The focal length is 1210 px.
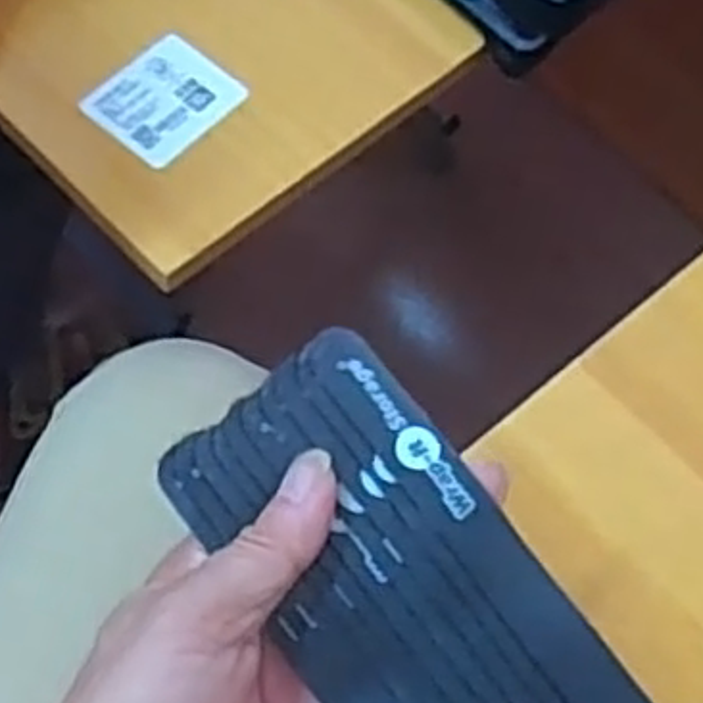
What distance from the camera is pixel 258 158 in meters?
0.53

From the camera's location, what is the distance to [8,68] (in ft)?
1.77

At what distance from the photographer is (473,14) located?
572mm

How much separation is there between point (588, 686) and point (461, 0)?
0.35 meters

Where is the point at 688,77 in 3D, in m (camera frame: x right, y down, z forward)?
(0.281, -0.228, 1.037)

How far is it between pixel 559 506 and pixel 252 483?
152mm

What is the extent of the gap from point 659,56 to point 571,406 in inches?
25.71

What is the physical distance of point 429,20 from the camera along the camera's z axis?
0.57 meters

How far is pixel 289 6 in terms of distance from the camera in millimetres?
573

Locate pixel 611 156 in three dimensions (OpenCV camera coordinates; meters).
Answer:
(0.234, -0.175, 1.114)

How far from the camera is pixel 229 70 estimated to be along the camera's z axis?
55.7cm

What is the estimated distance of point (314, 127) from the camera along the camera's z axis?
540 mm

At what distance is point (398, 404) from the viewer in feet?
1.18

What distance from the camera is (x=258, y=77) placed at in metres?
0.56

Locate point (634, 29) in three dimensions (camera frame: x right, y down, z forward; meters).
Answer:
(0.238, -0.271, 1.050)
